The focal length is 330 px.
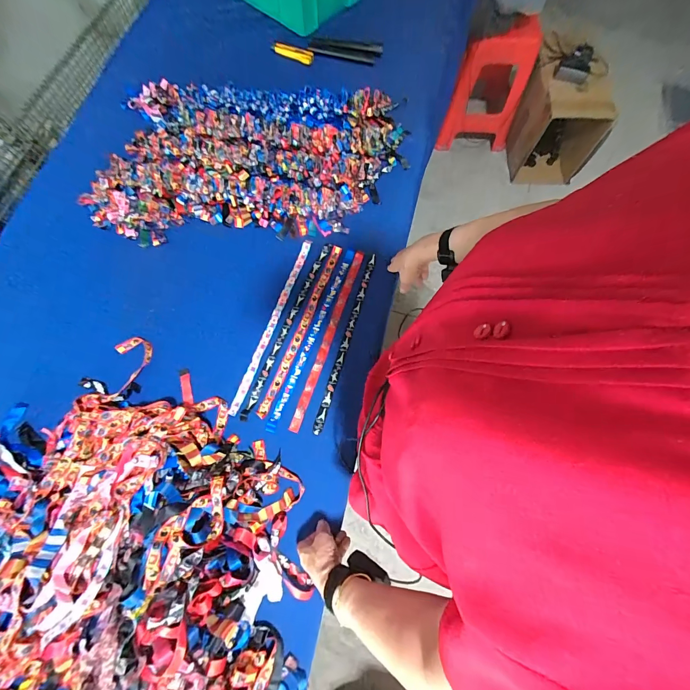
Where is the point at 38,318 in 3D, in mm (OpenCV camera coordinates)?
(-706, -62, 763)

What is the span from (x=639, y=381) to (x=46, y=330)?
1.001 m

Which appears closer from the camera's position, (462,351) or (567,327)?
(567,327)

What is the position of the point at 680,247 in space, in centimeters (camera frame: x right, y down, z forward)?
(16.3, -4.7, 16.1)

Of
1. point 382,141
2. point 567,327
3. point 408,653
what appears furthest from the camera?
point 382,141

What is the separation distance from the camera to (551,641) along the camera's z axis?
0.516 ft

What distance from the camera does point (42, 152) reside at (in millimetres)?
1245

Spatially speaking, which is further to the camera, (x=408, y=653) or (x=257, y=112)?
(x=257, y=112)

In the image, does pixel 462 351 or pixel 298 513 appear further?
pixel 298 513

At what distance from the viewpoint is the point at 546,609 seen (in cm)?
16.1

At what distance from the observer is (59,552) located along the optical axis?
571 mm

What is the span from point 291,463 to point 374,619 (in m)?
0.334

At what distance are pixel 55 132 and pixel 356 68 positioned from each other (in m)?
1.213

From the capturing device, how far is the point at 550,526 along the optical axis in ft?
0.524

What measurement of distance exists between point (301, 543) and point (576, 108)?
219.3 cm

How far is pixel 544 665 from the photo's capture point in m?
0.158

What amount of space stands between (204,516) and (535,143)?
2.258 m

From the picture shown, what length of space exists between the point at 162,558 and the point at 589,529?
2.148ft

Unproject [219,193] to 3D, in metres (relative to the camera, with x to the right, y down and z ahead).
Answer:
(-0.317, -0.382, 0.837)

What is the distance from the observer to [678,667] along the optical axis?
12.5 centimetres

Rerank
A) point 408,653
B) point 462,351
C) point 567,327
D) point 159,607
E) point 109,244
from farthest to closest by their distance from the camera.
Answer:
point 109,244, point 159,607, point 408,653, point 462,351, point 567,327

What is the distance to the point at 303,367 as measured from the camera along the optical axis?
745mm

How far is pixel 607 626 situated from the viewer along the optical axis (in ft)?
0.468
